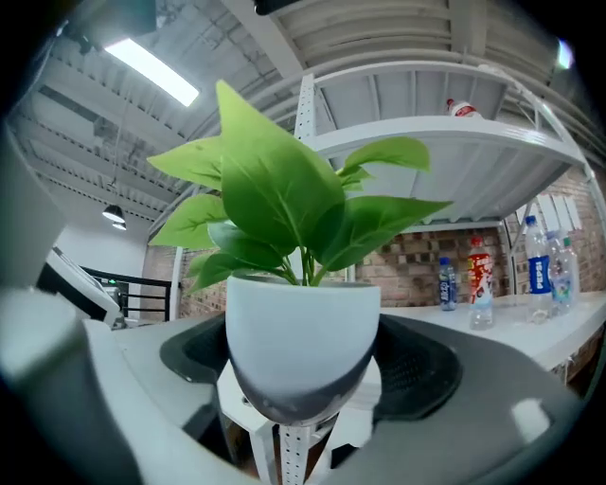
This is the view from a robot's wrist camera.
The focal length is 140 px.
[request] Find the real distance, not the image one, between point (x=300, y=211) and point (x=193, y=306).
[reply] approx. 203.0 centimetres
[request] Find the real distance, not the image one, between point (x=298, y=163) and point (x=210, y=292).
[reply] approx. 163.0 centimetres
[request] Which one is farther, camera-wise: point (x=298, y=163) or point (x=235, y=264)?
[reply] point (x=235, y=264)
